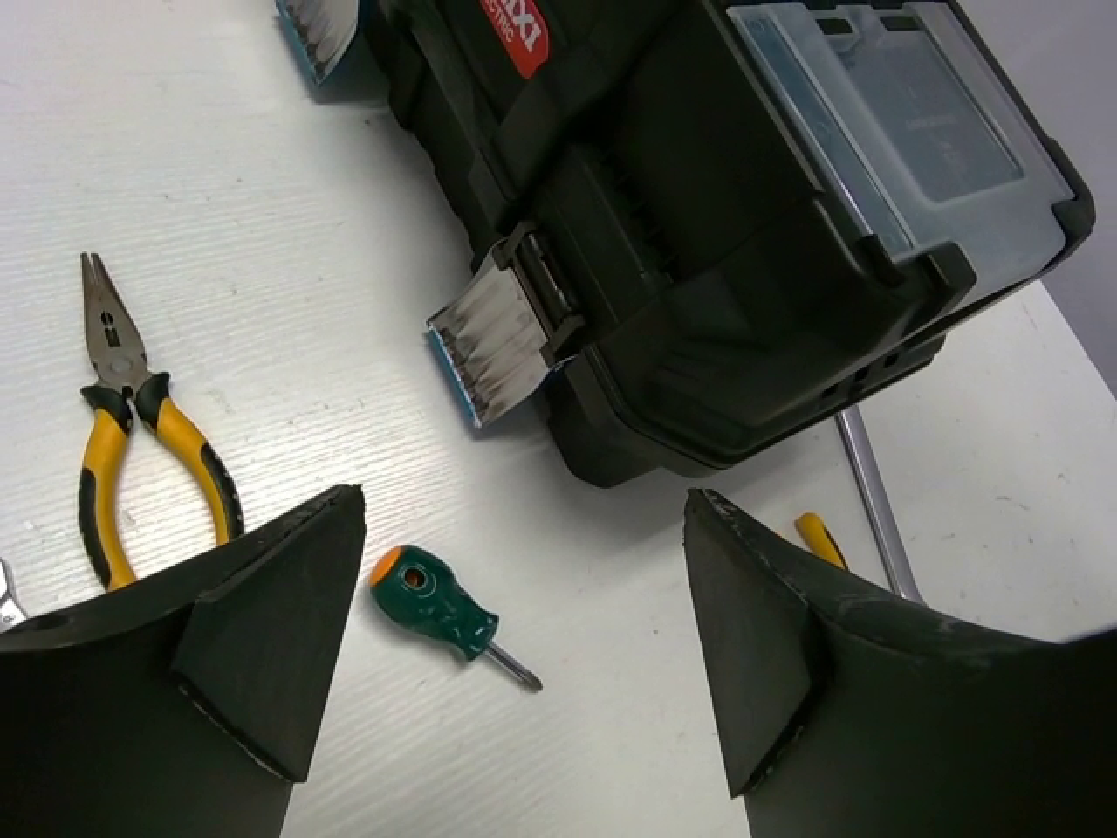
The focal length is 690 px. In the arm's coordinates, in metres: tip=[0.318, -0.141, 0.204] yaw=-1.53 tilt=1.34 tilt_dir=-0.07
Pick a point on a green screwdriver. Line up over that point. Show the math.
Green screwdriver: pixel (416, 589)
Spot straight below the gripper: (364, 623)
Error right in the image ≈ 0.014 m
Error up in the image ≈ 0.010 m
Image right, in the arm's axes = (cos(yaw), sin(yaw)) = (cos(-1.53), sin(-1.53)) = (0.041, -0.999)
Image up, in the arm's axes = (-sin(yaw), cos(yaw)) = (0.999, 0.041)
Move = error right * image right + error up * image up = 0.014 * (0.041, -0.999) + 0.010 * (0.999, 0.041) = (0.011, -0.014) m
Goal = tip + move = (0.318, -0.141) + (0.011, -0.014) = (0.329, -0.155) m
Length of the move = sqrt(0.011^2 + (-0.014)^2) = 0.018 m
Lined up before moving (within 0.02 m)? 0.018 < 0.02, so yes
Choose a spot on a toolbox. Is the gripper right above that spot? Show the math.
Toolbox: pixel (746, 208)
Spot straight below the gripper: (364, 623)
Error right in the image ≈ 0.080 m
Error up in the image ≈ 0.114 m
Image right, in the arm's axes = (cos(yaw), sin(yaw)) = (cos(-1.53), sin(-1.53)) = (0.041, -0.999)
Image up, in the arm's axes = (-sin(yaw), cos(yaw)) = (0.999, 0.041)
Move = error right * image right + error up * image up = 0.080 * (0.041, -0.999) + 0.114 * (0.999, 0.041) = (0.117, -0.075) m
Goal = tip + move = (0.318, -0.141) + (0.117, -0.075) = (0.435, -0.216) m
Length of the move = sqrt(0.117^2 + (-0.075)^2) = 0.139 m
Lined up (within 0.02 m)? 0.139 >= 0.02, so no
